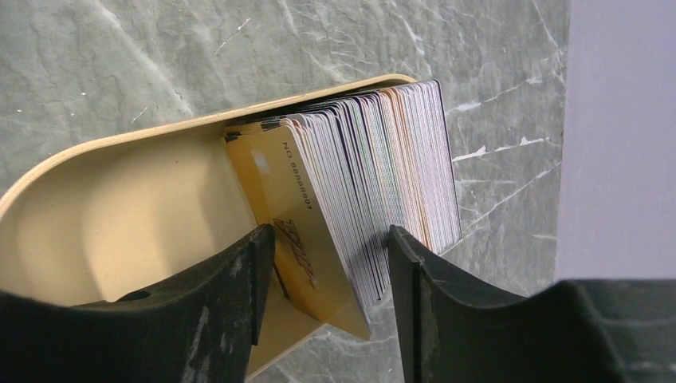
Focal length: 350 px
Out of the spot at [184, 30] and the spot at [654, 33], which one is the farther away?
The spot at [654, 33].
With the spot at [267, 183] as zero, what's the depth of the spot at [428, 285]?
-63 mm.
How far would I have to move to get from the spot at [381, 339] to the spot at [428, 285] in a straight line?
186 mm.
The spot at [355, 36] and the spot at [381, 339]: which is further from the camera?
The spot at [381, 339].
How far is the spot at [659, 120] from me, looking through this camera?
328 mm.
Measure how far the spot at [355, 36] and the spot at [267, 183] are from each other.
108 mm.
